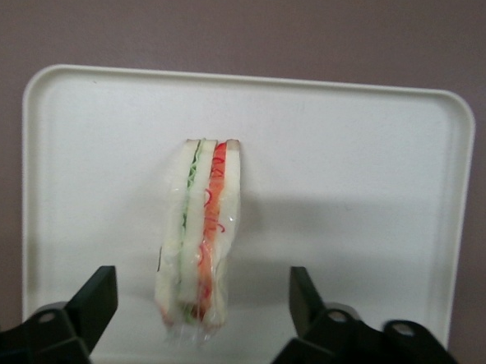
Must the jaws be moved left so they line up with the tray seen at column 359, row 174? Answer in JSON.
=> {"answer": false}
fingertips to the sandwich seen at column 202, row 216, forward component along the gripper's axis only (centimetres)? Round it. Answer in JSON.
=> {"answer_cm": 5}
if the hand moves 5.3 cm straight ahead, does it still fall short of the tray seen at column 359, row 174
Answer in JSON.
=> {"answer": true}
